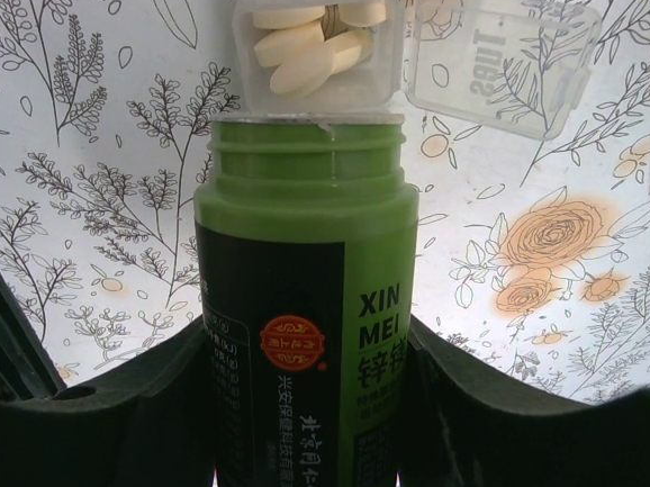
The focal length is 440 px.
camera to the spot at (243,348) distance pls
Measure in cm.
8.7
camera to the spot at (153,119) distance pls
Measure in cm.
13.9
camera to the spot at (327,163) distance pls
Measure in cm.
7.7
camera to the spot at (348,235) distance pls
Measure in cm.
7.8
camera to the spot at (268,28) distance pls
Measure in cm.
11.6
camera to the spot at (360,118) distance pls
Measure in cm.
7.7
